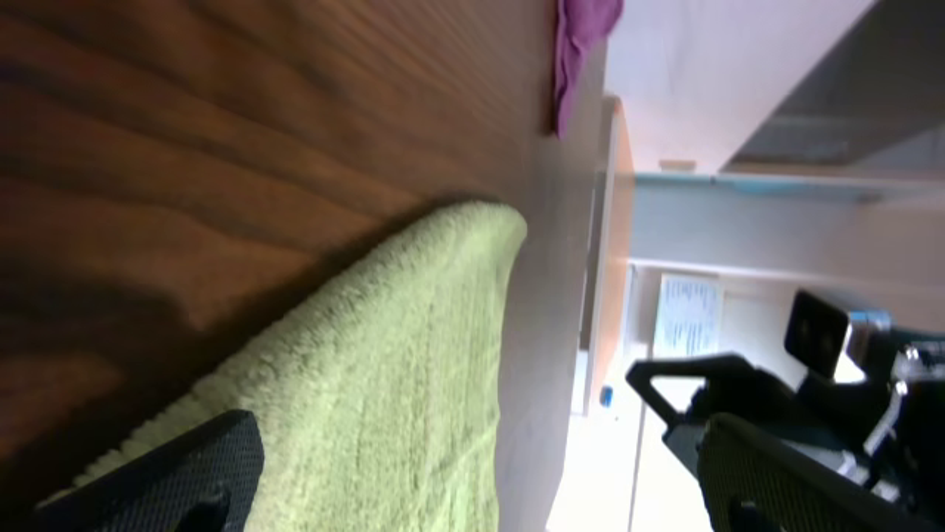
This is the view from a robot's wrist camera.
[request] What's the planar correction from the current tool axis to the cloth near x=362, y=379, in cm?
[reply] The alignment correction needed for the cloth near x=362, y=379 in gripper coordinates is 3.9 cm left and 3.8 cm down.
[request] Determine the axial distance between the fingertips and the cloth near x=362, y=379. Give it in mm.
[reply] Along the gripper's pointing direction, the cloth near x=362, y=379 lies ahead of the fingertips by 64 mm.
